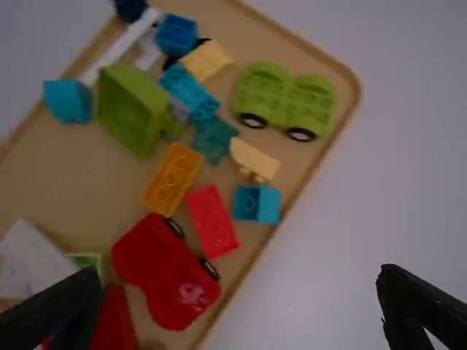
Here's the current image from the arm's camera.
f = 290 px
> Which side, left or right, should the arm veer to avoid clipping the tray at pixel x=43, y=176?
Right
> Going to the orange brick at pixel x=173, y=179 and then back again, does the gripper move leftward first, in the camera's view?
Yes
